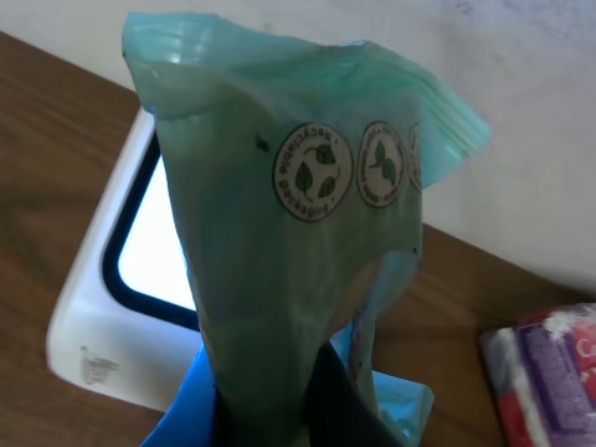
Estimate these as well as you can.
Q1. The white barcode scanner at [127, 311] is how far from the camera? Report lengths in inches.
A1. 5.1 in

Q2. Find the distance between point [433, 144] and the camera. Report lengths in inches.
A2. 4.6 in

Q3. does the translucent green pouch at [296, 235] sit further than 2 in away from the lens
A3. yes

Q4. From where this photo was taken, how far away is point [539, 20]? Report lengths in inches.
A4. 6.9 in

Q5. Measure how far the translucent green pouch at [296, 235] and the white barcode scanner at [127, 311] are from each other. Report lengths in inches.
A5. 3.4 in

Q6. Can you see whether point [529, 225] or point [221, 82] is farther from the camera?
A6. point [529, 225]

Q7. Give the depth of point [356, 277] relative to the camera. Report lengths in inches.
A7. 3.3 in

